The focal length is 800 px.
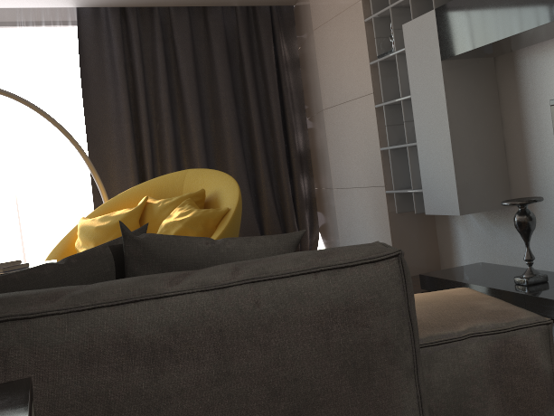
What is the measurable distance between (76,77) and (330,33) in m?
2.49

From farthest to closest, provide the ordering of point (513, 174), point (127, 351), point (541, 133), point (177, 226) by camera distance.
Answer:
point (177, 226)
point (513, 174)
point (541, 133)
point (127, 351)

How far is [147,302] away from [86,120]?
5.70 metres

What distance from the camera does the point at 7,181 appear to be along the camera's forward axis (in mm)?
7424

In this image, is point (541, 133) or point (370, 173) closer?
point (541, 133)

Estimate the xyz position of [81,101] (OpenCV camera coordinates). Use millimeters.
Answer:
(-1734, -970, 7616)

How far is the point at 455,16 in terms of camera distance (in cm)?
450

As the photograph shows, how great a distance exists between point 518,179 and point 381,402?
3259 mm

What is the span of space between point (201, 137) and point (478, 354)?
5677 millimetres

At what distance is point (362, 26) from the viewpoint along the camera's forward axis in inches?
231

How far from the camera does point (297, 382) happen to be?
1792 millimetres

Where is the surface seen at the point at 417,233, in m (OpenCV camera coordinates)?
(1.05, 0.20, 5.94)

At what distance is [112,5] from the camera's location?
7.17 m

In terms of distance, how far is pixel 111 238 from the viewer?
5.79 metres

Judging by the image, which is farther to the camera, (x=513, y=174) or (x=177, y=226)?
(x=177, y=226)

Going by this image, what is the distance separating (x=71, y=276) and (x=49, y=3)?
17.4ft

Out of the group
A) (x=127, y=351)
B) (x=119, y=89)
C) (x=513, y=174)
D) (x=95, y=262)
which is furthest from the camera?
(x=119, y=89)

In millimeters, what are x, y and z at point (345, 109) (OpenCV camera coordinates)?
(551, -794, 6436)

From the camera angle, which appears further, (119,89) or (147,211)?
(119,89)

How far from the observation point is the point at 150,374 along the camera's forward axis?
177cm

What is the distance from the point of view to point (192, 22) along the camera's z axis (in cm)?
768

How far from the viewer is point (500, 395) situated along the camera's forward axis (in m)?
2.17

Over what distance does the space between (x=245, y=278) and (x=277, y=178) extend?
6172 millimetres
